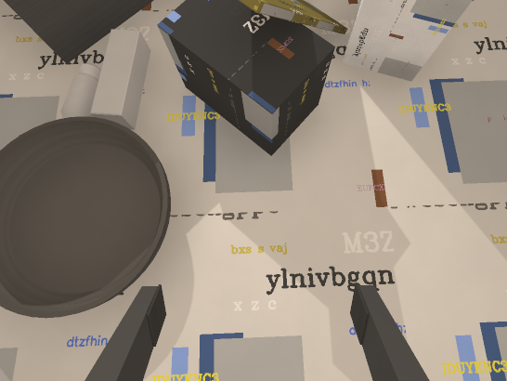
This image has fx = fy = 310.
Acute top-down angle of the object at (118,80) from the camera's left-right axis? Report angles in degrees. 85
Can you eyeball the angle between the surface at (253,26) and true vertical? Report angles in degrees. 90
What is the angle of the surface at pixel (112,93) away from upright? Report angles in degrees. 90
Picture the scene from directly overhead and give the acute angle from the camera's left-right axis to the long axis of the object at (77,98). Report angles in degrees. 81
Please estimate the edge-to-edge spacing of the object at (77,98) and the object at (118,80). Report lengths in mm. 8
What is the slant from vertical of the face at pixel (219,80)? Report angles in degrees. 0
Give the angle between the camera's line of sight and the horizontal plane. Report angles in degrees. 75
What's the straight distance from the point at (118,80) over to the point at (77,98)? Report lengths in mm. 36
